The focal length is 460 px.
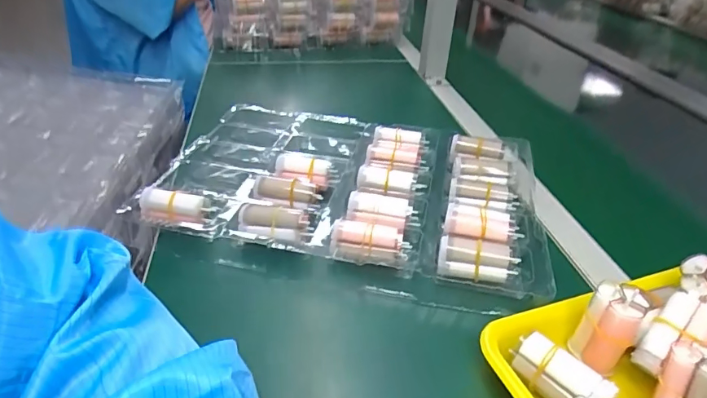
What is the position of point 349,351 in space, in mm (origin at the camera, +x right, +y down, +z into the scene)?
(-3, 117, 353)

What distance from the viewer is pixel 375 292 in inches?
16.05

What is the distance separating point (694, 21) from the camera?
1.389m

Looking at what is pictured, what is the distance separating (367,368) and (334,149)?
34.4cm

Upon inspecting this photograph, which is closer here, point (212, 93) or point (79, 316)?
point (79, 316)

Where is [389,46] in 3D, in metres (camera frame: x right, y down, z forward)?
(0.083, -0.351, 1.066)

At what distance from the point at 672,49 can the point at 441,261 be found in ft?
4.977

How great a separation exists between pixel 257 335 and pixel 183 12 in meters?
1.277

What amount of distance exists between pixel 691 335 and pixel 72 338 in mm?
392

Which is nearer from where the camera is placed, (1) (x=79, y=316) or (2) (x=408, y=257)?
(1) (x=79, y=316)

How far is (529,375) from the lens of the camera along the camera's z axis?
0.320 meters

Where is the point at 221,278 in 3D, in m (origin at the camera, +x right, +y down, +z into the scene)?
(-0.122, 0.073, 0.429)

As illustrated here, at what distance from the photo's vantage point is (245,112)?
0.665 m

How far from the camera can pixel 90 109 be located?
0.653 m

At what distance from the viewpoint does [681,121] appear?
1.846 m

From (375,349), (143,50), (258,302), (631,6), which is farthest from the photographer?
(631,6)

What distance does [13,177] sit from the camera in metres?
0.484

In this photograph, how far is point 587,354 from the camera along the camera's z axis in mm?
337

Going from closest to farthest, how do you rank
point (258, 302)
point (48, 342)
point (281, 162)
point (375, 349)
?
1. point (48, 342)
2. point (375, 349)
3. point (258, 302)
4. point (281, 162)

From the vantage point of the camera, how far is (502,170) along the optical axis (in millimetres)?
541

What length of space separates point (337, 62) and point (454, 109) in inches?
10.08

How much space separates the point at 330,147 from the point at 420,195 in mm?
167
